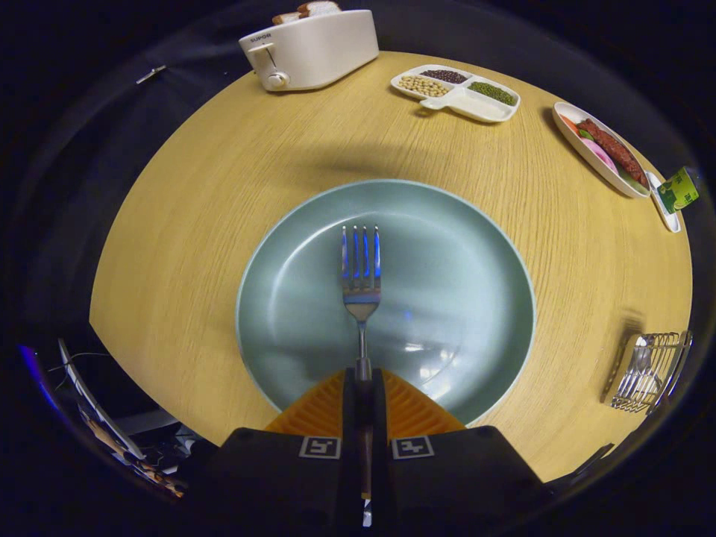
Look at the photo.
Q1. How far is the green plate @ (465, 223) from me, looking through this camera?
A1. Approximately 165 millimeters.

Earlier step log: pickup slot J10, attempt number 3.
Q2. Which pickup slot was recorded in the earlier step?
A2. Slot J10

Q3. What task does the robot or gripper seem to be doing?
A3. It seems to be handling a fork over a plate on a table.

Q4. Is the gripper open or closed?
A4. Closed, gripping something

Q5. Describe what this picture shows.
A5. A gripper with orange fingers holds a fork above a large pale green plate on a light wooden table, with a white toaster, a divided dish of beans, a long dish of food and a wire rack around it.

